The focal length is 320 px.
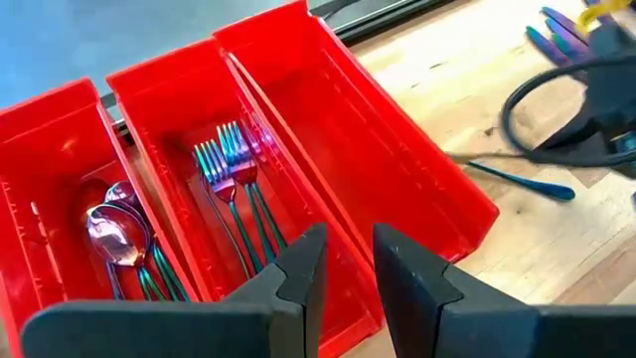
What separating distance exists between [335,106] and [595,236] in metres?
0.327

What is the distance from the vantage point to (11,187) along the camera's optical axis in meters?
0.295

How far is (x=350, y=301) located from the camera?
0.268 meters

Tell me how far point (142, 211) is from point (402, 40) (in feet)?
1.379

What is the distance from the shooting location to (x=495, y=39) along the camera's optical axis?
0.490m

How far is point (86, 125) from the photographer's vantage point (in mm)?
336

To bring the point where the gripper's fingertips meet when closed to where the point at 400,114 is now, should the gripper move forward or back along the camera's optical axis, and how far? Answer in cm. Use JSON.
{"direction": "forward", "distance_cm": 18.3}

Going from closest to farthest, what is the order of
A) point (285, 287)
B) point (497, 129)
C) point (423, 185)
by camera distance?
point (285, 287)
point (423, 185)
point (497, 129)

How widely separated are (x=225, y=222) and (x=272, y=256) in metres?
0.065

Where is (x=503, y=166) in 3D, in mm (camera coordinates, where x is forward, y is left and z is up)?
(387, -222, 19)

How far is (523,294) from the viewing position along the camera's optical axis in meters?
0.321

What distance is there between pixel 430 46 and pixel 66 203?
0.510m

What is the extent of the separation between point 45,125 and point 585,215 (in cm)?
58.6

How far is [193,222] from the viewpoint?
285 mm

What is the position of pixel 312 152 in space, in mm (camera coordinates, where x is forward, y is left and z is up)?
(380, 9, 34)

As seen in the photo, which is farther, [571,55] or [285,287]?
[571,55]

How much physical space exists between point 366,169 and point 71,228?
1.039ft

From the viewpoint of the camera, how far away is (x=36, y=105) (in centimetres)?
30.4

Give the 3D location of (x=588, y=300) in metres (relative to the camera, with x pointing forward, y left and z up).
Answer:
(0.321, -0.271, -0.120)

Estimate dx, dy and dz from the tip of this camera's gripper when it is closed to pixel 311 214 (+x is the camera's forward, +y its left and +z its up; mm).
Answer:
(156, 17, -8)

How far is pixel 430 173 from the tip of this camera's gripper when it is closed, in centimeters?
20.4

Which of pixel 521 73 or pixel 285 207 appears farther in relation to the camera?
pixel 521 73

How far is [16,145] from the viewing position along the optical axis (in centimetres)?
30.8

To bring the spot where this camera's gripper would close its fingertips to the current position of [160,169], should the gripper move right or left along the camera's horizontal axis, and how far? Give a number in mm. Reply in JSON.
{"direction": "left", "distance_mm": 151}

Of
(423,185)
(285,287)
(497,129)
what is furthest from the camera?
(497,129)

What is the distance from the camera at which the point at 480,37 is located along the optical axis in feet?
1.610
